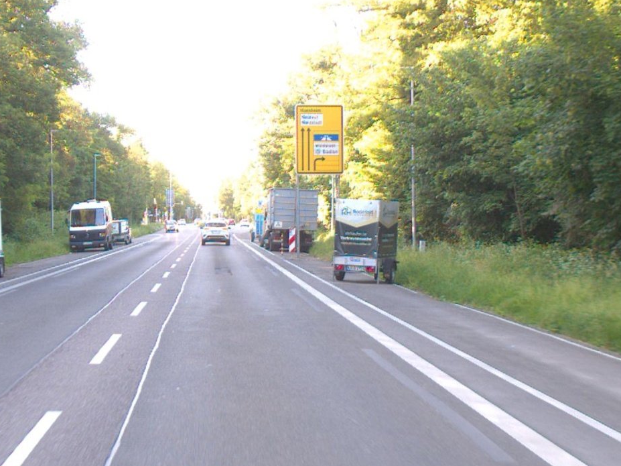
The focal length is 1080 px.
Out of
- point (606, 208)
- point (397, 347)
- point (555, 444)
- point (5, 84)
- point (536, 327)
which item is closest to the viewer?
point (555, 444)

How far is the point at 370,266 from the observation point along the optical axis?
94.1 ft

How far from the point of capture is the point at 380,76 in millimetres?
69261

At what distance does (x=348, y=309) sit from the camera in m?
20.0

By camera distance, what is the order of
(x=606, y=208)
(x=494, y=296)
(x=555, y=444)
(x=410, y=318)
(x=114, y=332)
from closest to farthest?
(x=555, y=444) → (x=114, y=332) → (x=410, y=318) → (x=494, y=296) → (x=606, y=208)

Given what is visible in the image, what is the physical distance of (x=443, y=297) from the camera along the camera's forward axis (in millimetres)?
24540

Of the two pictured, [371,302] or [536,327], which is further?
[371,302]

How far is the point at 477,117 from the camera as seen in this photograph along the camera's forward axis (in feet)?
126

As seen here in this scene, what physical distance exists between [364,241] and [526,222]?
1377 centimetres

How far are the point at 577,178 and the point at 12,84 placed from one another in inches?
1645

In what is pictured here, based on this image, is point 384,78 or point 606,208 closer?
point 606,208

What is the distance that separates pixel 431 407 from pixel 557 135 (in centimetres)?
1833

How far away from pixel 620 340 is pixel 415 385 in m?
4.82

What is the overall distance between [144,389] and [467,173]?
107 feet

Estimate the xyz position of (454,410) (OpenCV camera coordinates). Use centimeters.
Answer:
(120, 142, 923)

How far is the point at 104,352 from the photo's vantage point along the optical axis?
41.6 ft

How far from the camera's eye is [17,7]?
65.1m

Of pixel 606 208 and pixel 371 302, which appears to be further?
pixel 606 208

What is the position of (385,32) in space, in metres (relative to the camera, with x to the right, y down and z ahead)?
(3.86, -9.92, 56.40)

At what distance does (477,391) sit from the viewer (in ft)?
34.2

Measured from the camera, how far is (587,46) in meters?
27.1

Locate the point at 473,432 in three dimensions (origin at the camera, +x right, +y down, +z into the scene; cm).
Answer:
(122, 144, 829)

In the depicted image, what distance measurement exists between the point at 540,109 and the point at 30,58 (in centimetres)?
4126
